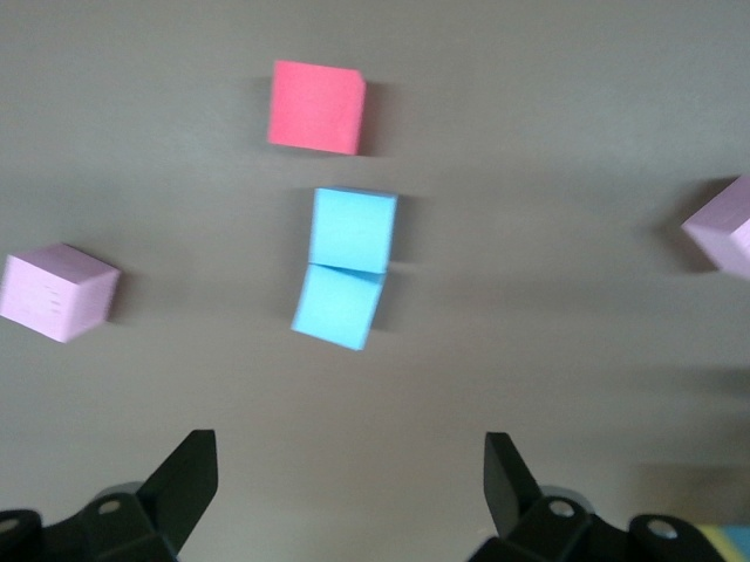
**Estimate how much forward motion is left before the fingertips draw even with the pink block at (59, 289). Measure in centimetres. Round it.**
23 cm

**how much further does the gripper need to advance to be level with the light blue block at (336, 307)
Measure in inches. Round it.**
9 in

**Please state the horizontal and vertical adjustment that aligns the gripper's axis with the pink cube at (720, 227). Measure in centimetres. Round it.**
right: 28 cm; up: 9 cm

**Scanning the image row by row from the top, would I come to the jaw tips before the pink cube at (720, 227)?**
no

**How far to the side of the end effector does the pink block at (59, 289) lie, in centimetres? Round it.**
left: 27 cm

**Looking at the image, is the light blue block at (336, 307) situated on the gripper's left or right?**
left

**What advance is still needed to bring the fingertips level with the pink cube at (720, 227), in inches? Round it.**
8 in

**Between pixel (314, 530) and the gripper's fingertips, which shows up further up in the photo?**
the gripper's fingertips

